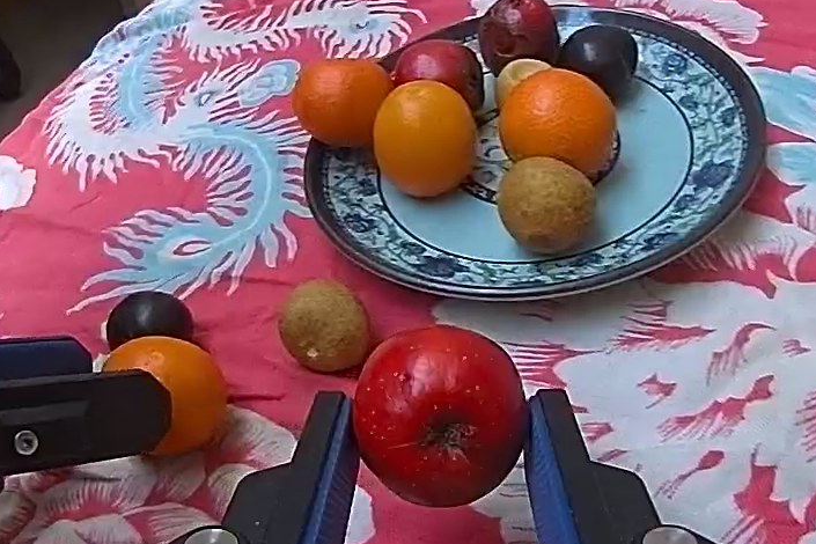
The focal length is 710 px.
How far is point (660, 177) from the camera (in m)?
0.208
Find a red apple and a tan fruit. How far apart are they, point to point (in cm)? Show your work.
Red apple: pixel (441, 412), depth ≈ 10.6 cm
Tan fruit: pixel (325, 325), depth ≈ 17.4 cm
Difference across the image ≈ 2.9 cm
Depth difference = 17.4 - 10.6 = 6.8 cm
Straight-line distance = √(difference across the image² + depth difference²) = √(2.9² + 6.8²) = 7.4 cm
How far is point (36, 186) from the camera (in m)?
0.296
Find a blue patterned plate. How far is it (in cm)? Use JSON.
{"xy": [722, 157], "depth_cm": 20.3}
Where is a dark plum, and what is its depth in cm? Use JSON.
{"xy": [149, 320], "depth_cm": 18.6}
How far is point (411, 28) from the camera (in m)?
0.319
